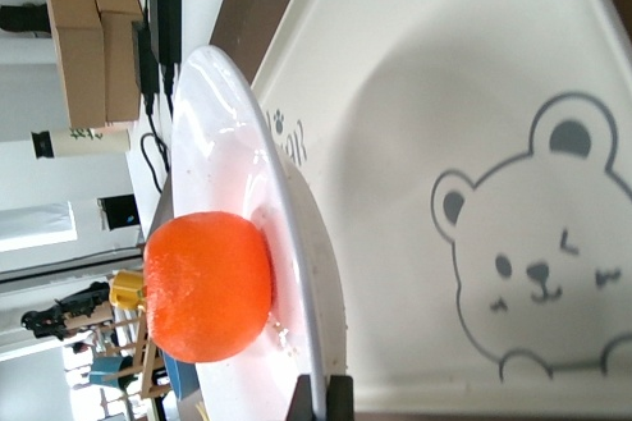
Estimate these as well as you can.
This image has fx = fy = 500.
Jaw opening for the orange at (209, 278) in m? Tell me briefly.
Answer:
Around 0.057 metres, I'd say.
